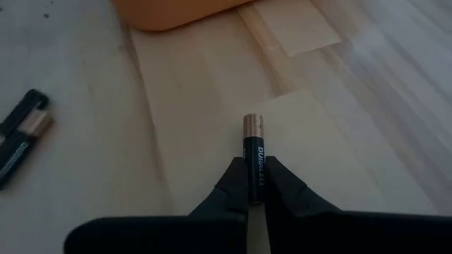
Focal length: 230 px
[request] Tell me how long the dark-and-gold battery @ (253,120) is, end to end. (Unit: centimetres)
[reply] 4.3 cm.
